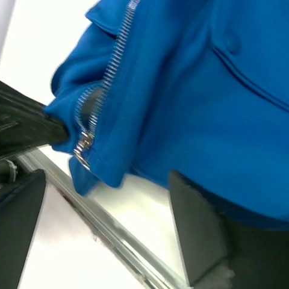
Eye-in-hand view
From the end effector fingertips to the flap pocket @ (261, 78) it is 15cm.
